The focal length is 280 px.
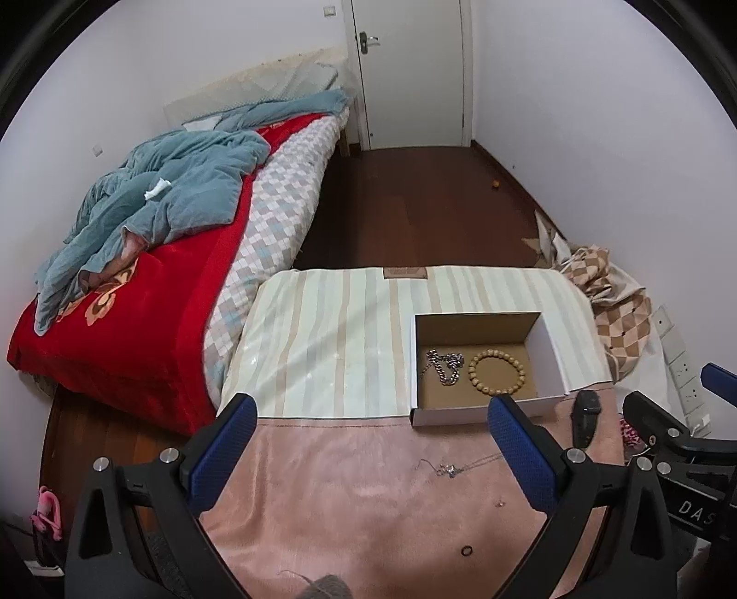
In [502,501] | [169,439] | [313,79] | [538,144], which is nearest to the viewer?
[502,501]

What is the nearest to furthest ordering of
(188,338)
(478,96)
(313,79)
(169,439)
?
(188,338) → (169,439) → (313,79) → (478,96)

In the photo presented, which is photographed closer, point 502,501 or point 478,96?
point 502,501

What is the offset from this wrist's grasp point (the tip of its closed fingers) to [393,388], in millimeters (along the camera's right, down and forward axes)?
(30, 64, 228)

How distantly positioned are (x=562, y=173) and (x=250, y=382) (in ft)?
4.715

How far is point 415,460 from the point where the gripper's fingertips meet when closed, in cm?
22.3

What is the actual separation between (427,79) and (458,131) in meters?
0.539

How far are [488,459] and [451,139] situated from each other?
96.51 inches

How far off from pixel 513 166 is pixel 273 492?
6.375 ft

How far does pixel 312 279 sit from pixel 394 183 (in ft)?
4.581

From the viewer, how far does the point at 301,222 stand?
0.661 meters

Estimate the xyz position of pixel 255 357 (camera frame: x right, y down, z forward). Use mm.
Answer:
(-174, 68, 400)

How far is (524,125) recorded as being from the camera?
3.815 feet

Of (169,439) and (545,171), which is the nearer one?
(169,439)

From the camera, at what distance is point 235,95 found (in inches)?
58.64

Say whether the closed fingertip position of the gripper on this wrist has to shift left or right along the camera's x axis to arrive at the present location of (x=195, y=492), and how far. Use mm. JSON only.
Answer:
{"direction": "left", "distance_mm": 48}

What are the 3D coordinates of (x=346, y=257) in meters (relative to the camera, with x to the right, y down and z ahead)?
(-0.105, -0.243, 1.219)

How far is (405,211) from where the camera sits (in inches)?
55.92

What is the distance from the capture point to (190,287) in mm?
436

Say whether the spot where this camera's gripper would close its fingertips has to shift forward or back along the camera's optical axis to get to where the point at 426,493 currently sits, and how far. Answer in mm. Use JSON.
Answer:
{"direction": "forward", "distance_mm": 139}

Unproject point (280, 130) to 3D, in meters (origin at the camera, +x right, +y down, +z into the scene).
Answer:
(-0.449, -0.905, 1.141)

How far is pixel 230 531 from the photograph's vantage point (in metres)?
0.237

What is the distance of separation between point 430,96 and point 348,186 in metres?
1.092

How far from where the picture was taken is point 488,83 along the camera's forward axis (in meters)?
1.362

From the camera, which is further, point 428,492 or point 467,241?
point 467,241

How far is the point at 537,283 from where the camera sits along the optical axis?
1.436 ft

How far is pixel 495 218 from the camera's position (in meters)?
1.342
